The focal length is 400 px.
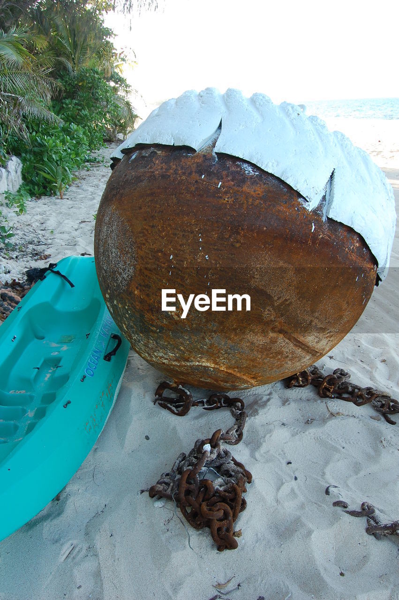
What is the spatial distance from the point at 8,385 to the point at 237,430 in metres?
1.34

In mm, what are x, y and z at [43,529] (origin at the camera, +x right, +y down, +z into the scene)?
(-657, 968, 1664)

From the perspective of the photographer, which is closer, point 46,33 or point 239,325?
point 239,325

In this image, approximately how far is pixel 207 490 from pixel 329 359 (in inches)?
55.5

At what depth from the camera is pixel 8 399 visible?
2.19 metres

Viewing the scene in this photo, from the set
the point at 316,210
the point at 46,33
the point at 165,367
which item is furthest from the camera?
the point at 46,33

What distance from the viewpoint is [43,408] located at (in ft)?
7.00

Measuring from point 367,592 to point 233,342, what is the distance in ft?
3.33

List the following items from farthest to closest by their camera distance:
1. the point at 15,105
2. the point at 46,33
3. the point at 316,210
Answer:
the point at 46,33, the point at 15,105, the point at 316,210

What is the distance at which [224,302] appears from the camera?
1594mm

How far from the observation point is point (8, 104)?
243 inches

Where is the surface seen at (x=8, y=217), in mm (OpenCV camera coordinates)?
(-2498, -1081, 5164)

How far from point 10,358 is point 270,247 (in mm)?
1731

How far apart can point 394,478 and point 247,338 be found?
98 centimetres

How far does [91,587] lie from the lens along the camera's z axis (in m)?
1.46

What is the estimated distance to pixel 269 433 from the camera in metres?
2.06

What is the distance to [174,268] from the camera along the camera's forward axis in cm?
160

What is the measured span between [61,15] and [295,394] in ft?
35.0

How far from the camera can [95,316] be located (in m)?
2.85

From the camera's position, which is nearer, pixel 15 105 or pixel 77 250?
pixel 77 250

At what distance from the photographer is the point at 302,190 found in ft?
5.03

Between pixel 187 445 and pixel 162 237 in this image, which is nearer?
pixel 162 237

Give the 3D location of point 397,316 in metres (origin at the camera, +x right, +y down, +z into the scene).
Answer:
(1.71, 0.14, 3.41)
